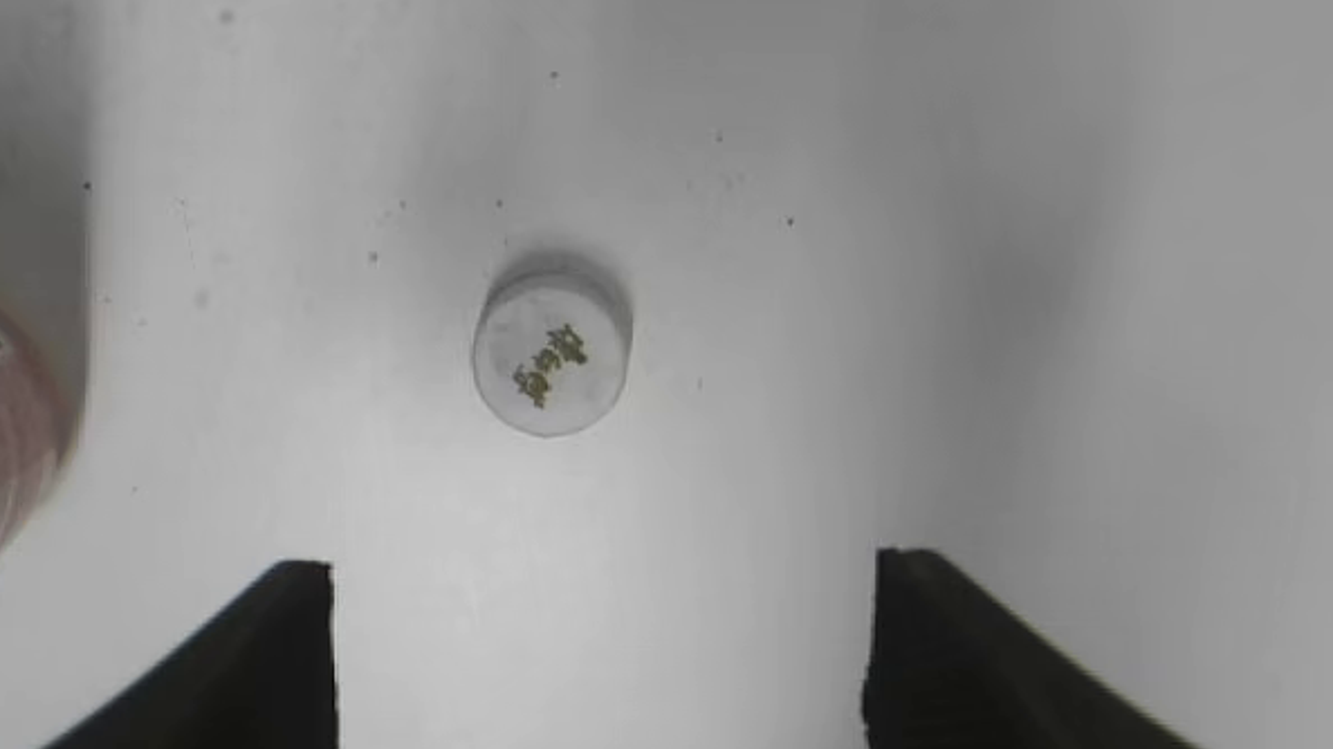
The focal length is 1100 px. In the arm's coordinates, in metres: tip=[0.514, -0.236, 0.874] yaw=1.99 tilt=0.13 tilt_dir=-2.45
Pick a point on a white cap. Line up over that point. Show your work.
White cap: pixel (553, 337)
Where the gripper would land: (617, 407)
Error right in the picture: about -0.011 m
Error up in the picture: about 0.014 m
Picture right, in the arm's axes = (cos(yaw), sin(yaw)) = (cos(1.99), sin(1.99)) = (-0.407, 0.913)
Picture up, in the arm's axes = (-sin(yaw), cos(yaw)) = (-0.913, -0.407)
Move = error right * picture right + error up * picture up = -0.011 * (-0.407, 0.913) + 0.014 * (-0.913, -0.407) = (-0.008, -0.016) m
New position = tip + move = (0.514, -0.236) + (-0.008, -0.016) = (0.506, -0.252) m
Distance to move = sqrt((-0.008)^2 + (-0.016)^2) = 0.018 m
Lined up to begin with (within 0.02 m)? 0.018 < 0.02, so yes
